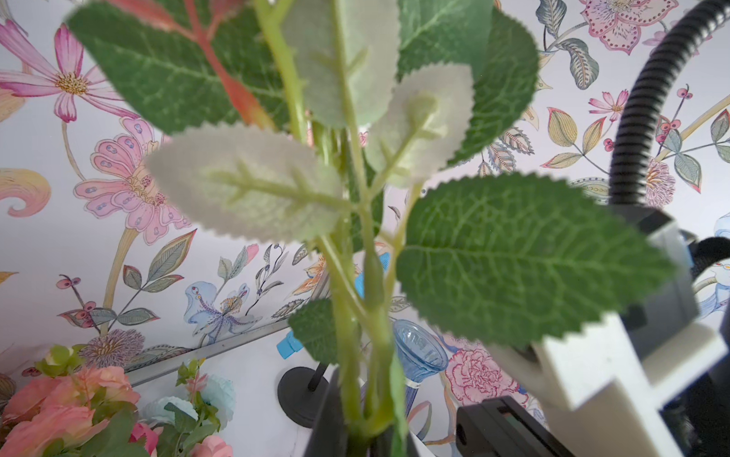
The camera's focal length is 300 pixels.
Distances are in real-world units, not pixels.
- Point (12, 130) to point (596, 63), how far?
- 844 mm
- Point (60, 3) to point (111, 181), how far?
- 150 mm
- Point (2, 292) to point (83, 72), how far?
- 217 mm
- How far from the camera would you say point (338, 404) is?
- 80 mm
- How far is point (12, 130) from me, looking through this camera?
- 240 mm
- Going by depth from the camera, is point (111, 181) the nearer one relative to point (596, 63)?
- Yes
